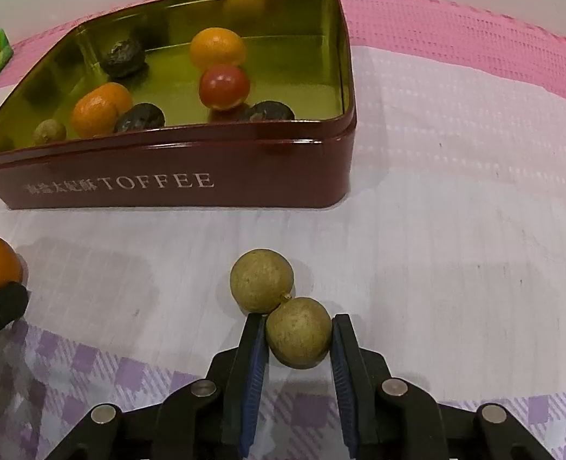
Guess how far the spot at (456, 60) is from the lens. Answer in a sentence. I'd say 221 mm.
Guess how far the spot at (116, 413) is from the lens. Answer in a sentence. I'd say 66 mm.
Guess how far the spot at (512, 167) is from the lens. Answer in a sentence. I'd say 164 mm.
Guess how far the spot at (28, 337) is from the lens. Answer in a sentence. I'd say 131 mm.
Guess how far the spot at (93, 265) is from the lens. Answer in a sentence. I'd say 150 mm.
